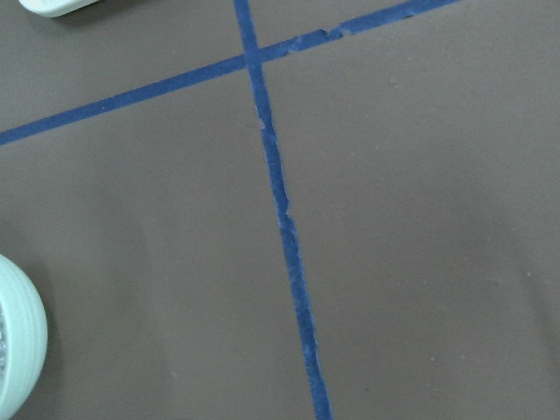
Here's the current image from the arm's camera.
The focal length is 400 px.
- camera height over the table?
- The lens's height over the table is 24.6 cm.
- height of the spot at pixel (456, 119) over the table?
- The spot at pixel (456, 119) is 0.0 cm above the table.
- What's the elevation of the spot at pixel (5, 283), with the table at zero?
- The spot at pixel (5, 283) is 4.2 cm above the table.
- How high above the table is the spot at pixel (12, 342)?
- Relative to the table, the height of the spot at pixel (12, 342) is 5.2 cm.
